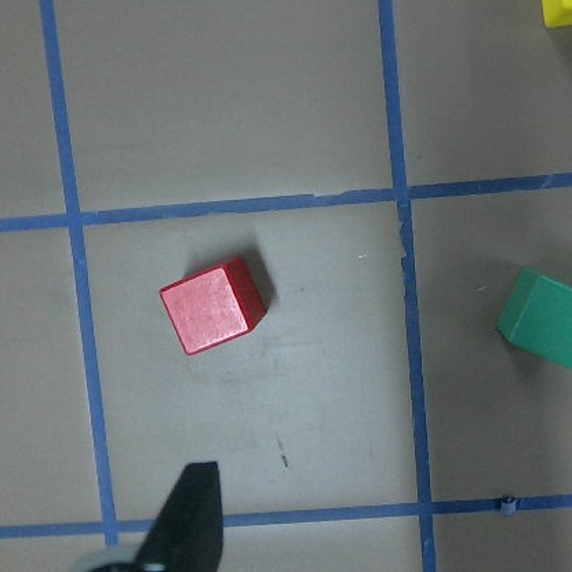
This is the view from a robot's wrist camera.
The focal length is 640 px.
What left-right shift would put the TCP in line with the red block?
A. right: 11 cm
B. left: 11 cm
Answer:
B
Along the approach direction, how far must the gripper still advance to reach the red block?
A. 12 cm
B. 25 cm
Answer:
B
